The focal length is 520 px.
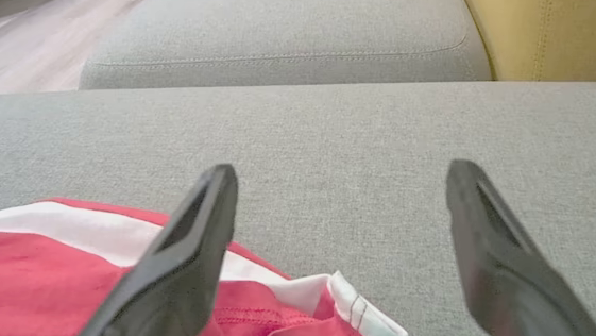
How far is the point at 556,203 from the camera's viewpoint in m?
0.307

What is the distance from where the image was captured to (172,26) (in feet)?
2.425

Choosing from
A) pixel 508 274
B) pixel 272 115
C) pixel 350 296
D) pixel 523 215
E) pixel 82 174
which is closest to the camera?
pixel 508 274

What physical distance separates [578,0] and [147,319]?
0.587 meters

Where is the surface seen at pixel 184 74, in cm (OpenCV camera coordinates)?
(-14.8, -12.2, 69.0)

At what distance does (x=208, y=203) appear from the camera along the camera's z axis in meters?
0.099

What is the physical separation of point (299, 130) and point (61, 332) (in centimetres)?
23.8

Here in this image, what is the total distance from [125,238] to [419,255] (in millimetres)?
151

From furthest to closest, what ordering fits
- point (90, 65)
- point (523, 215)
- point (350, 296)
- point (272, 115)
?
1. point (90, 65)
2. point (272, 115)
3. point (523, 215)
4. point (350, 296)

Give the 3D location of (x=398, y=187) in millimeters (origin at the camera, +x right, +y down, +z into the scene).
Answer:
(65, 13, 334)

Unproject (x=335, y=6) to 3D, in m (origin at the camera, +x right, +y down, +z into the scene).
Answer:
(0.052, -0.227, 0.724)

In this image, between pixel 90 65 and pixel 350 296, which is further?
pixel 90 65

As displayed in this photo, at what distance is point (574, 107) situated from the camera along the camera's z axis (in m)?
0.406

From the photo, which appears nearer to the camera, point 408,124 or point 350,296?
point 350,296

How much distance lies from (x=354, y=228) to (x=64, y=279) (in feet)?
0.504

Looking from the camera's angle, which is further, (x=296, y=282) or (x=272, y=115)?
(x=272, y=115)

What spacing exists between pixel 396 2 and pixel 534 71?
225 millimetres

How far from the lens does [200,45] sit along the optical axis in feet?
2.297

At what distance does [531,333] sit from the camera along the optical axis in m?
0.072

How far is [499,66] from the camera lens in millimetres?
671

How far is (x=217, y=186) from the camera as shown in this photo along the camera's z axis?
103mm

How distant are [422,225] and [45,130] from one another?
0.339 metres

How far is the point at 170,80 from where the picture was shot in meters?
0.695
